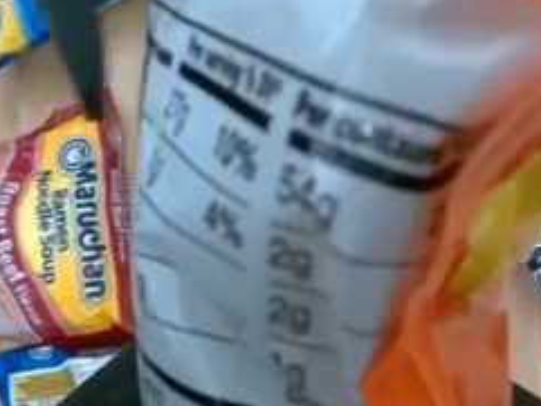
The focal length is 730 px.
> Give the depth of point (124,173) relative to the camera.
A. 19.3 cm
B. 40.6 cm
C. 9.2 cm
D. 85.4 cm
B. 40.6 cm
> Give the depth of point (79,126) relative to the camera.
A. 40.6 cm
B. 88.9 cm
A. 40.6 cm
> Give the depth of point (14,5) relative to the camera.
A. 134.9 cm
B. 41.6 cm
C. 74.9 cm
B. 41.6 cm
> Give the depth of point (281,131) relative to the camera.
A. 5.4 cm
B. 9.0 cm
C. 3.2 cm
A. 5.4 cm
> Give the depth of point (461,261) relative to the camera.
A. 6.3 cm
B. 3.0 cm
A. 6.3 cm
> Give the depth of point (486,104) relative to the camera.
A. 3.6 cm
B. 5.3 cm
B. 5.3 cm
